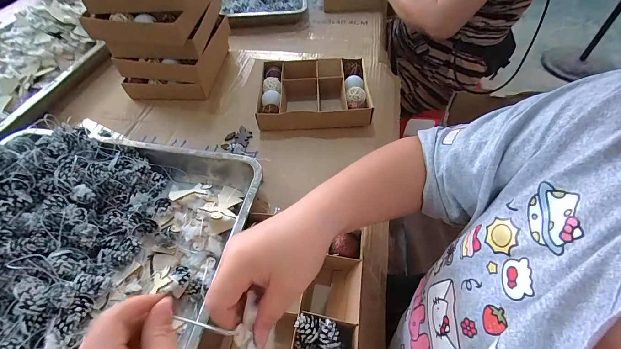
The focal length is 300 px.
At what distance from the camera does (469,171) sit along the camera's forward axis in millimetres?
272

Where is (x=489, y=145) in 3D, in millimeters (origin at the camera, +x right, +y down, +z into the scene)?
(155, -25, 260)

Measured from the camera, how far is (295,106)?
0.617 metres

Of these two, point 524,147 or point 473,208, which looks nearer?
point 524,147

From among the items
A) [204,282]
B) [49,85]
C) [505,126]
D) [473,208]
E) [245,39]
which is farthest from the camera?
[245,39]

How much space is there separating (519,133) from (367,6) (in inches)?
29.95

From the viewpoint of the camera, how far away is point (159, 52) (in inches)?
21.70

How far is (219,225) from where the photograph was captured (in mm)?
413

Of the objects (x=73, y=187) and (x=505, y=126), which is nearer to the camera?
(x=505, y=126)

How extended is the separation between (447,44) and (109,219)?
2.817 ft

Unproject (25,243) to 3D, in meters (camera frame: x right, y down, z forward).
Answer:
(-0.328, 0.079, 0.345)

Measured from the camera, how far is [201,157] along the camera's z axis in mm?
462

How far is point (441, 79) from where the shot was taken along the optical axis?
0.889 meters

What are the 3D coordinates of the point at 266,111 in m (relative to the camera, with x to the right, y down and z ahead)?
(-0.078, -0.113, 0.536)

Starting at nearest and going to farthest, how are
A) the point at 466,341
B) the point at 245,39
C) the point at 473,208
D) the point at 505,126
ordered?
the point at 466,341 < the point at 505,126 < the point at 473,208 < the point at 245,39

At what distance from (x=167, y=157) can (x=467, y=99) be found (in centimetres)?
77.0

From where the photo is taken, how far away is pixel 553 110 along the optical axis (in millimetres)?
223

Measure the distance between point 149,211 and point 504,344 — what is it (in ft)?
1.406

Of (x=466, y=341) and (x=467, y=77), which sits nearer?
(x=466, y=341)

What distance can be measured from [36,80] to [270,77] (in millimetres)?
476

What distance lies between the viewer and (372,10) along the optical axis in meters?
0.864

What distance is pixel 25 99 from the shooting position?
594 mm

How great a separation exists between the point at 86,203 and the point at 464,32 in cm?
87.4
